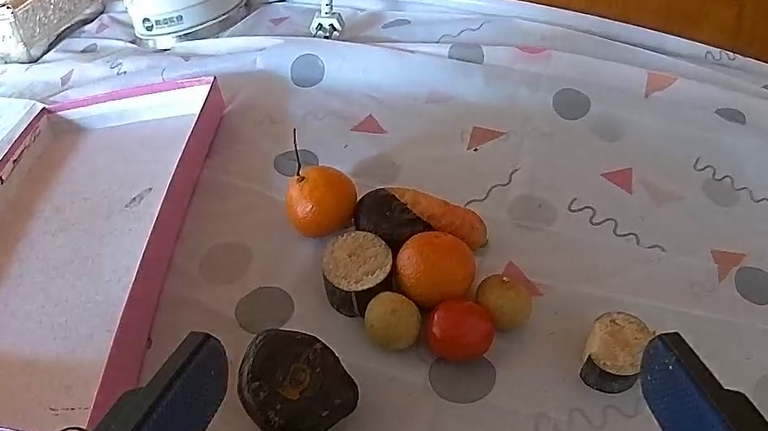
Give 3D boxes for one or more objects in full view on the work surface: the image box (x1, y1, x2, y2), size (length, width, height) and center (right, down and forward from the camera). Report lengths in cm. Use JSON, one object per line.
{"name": "red tomato", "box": [426, 300, 495, 361], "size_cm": [3.0, 2.3, 1.9], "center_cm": [3.3, 5.5, 22.4]}
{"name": "small green-yellow fruit", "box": [364, 292, 421, 351], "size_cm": [2.5, 1.8, 2.1], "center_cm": [0.4, 5.2, 22.9]}
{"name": "small green-yellow fruit", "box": [475, 274, 533, 331], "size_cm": [2.5, 2.0, 1.8], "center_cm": [5.7, 4.4, 23.5]}
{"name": "orange fruit", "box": [395, 231, 476, 308], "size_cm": [3.6, 2.9, 2.8], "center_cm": [2.4, 3.1, 24.4]}
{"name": "cut eggplant piece", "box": [322, 231, 393, 317], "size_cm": [3.3, 3.2, 2.4], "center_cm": [-1.3, 3.1, 24.9]}

